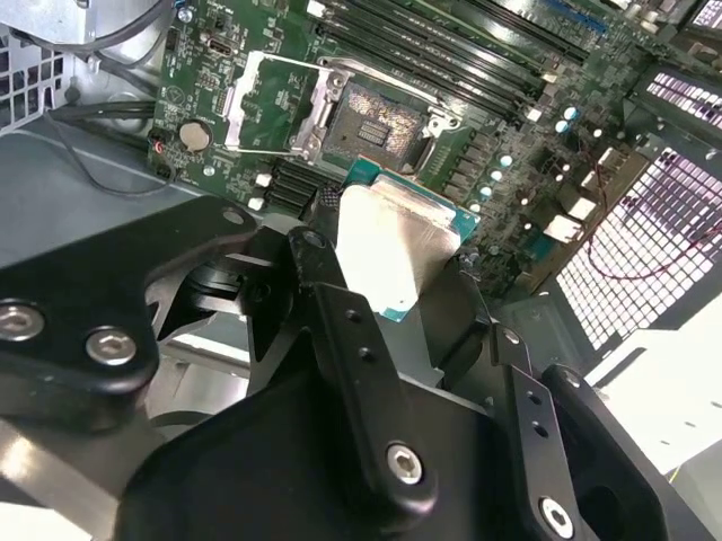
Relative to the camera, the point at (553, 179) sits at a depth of 32.4 cm.
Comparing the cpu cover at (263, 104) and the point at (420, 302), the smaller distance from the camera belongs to the point at (420, 302).
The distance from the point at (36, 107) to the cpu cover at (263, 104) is 14.2 cm.
